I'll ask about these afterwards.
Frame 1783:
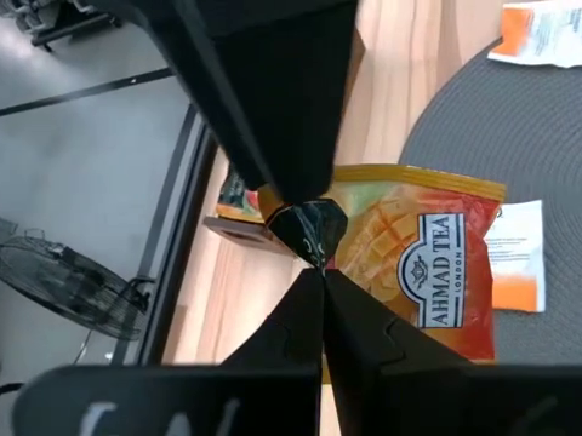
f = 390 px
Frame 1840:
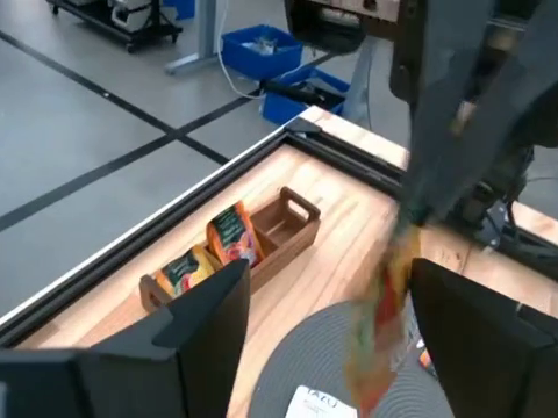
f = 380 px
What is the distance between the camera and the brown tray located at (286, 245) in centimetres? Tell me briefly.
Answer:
That's 49.1 cm.
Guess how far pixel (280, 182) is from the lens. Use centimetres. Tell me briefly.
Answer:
The depth is 65.8 cm.
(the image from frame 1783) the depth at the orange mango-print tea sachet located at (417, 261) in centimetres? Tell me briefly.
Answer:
10.5 cm or so.
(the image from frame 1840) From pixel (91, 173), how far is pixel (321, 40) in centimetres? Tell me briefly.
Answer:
I get 188.5 cm.
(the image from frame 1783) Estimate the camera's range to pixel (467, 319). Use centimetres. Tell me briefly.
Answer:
It's 10.4 cm away.
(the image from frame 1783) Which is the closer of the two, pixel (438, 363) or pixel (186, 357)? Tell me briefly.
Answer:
pixel (438, 363)
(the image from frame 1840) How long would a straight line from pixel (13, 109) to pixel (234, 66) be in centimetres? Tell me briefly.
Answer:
I'd say 144.7 cm.
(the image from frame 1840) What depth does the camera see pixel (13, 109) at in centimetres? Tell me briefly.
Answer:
209.2 cm from the camera.
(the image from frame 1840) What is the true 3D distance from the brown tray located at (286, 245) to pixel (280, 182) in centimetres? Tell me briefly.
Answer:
My estimate is 19.1 cm.
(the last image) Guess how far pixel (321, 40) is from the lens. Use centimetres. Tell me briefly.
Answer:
Depth: 17.7 cm.
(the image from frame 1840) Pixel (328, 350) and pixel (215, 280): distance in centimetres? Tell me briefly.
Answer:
The distance is about 39.1 cm.
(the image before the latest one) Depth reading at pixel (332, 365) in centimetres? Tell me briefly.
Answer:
8.7 cm from the camera.
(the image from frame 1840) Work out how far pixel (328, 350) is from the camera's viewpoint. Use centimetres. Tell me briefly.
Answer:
It's roughly 44.2 cm from the lens.
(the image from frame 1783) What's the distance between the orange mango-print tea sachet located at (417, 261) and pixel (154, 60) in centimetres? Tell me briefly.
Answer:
Close to 250.9 cm.
